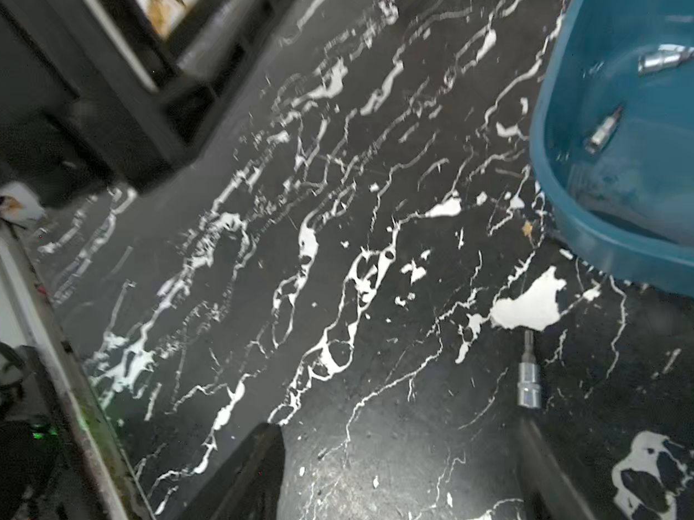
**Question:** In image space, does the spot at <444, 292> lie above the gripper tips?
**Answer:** yes

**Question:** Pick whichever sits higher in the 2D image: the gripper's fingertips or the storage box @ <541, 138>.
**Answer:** the storage box @ <541, 138>

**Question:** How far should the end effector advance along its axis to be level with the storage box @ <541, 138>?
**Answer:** around 9.3 cm

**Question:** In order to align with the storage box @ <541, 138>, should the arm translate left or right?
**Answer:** right

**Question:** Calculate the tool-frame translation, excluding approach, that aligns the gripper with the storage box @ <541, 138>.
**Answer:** right by 5.8 cm, then up by 5.0 cm

